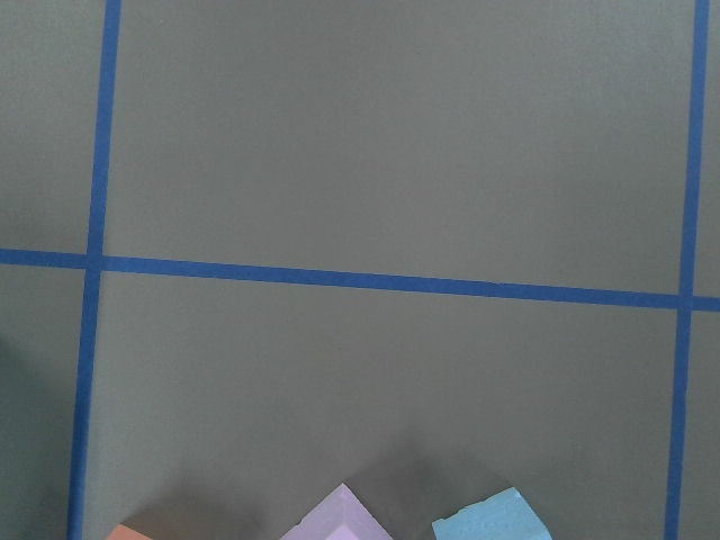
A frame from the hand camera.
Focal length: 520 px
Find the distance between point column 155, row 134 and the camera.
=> 13.5 in
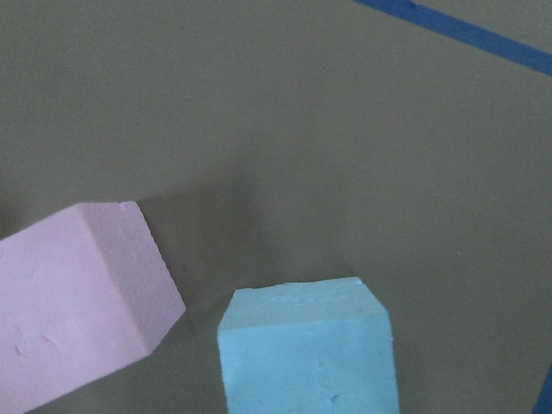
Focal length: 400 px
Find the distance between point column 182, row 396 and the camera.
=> 8.0 in
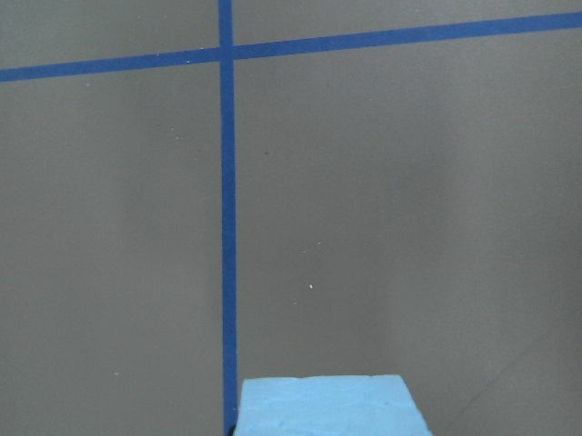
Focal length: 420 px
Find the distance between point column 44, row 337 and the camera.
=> 12.4 in
